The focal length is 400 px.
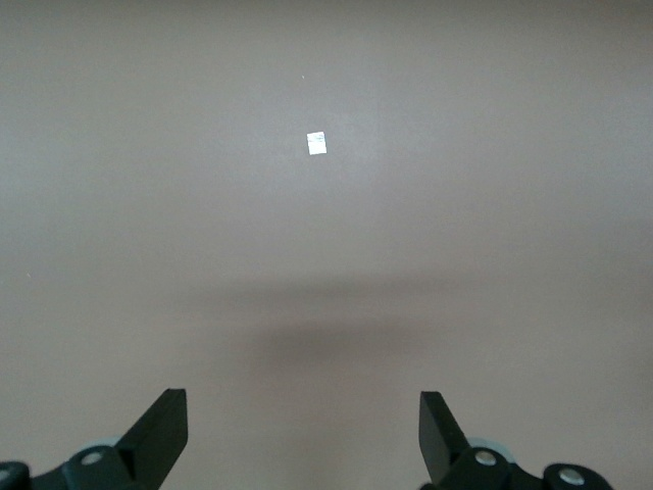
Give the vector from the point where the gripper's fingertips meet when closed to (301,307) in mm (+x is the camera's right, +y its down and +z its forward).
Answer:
(-32, 25, 430)

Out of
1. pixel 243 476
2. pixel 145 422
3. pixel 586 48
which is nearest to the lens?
pixel 145 422

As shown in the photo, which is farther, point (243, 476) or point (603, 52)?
point (243, 476)

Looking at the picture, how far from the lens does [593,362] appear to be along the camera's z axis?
23.75 inches

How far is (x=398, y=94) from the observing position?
55.2cm

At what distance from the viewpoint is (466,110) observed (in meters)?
0.555

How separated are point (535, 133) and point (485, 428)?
1.487ft

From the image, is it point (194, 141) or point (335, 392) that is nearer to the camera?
point (194, 141)

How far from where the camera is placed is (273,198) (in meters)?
0.573

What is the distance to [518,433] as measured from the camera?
0.619 m

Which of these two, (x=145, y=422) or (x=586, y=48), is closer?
(x=145, y=422)

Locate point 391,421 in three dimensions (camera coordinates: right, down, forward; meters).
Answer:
(0.097, 0.269, 0.618)

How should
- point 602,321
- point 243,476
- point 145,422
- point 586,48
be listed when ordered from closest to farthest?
point 145,422 → point 586,48 → point 602,321 → point 243,476

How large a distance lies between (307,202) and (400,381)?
1.009 ft

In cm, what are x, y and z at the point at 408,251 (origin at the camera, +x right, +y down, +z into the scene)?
(11.6, 0.3, 58.2)

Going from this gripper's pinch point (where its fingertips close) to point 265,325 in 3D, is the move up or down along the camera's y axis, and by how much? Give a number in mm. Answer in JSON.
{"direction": "down", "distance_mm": 52}

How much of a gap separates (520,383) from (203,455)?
1.684 feet

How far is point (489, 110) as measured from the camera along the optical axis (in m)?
0.555

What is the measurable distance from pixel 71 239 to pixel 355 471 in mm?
565

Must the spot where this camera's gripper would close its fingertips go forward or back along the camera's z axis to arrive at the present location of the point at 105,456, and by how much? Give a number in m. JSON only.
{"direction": "back", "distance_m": 0.060}

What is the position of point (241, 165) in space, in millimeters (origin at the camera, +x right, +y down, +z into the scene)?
(-127, -120, 567)

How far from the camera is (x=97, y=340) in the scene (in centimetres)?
60.4

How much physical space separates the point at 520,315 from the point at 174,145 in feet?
1.865

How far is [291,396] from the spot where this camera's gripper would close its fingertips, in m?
0.482

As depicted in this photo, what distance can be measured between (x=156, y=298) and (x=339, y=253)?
284 millimetres

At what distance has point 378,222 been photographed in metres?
0.577

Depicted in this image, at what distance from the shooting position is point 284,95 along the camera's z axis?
553 millimetres
